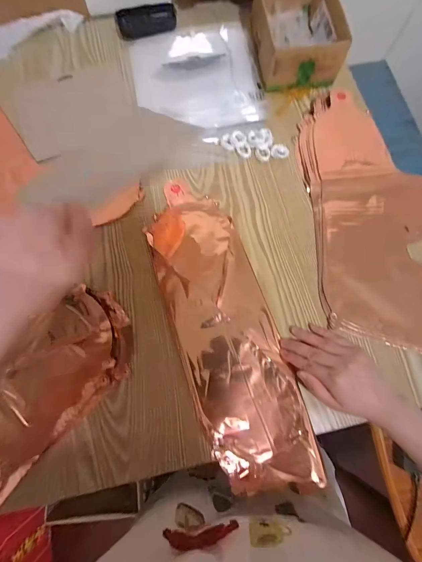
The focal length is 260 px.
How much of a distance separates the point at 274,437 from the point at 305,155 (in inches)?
16.85

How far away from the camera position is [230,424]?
0.34 metres

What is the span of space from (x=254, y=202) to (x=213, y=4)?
437 mm

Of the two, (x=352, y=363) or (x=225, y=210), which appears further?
(x=225, y=210)

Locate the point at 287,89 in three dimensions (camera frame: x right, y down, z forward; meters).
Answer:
(0.138, -0.343, 0.474)

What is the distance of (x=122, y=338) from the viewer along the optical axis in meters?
0.37

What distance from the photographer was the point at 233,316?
37.3 cm

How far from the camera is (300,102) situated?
1.545 ft

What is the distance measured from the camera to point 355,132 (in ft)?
1.44

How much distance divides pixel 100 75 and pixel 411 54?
4.725 ft

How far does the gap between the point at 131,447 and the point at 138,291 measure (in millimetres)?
204

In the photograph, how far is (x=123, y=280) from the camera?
0.39 m

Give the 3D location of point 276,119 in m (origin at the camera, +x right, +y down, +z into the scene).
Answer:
(0.115, -0.283, 0.465)

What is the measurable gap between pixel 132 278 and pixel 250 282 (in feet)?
0.57

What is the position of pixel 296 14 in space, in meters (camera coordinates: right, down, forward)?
(0.161, -0.503, 0.499)

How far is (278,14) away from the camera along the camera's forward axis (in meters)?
0.50

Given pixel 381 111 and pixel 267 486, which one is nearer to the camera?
pixel 267 486

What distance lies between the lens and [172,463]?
33.2 centimetres

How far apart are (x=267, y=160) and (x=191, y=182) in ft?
0.44

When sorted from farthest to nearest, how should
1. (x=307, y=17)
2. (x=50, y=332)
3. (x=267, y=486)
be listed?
(x=307, y=17), (x=50, y=332), (x=267, y=486)

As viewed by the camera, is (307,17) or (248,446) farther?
(307,17)

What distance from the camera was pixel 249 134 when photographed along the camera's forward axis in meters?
0.44

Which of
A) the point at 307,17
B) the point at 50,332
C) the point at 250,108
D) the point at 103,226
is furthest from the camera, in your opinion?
the point at 307,17
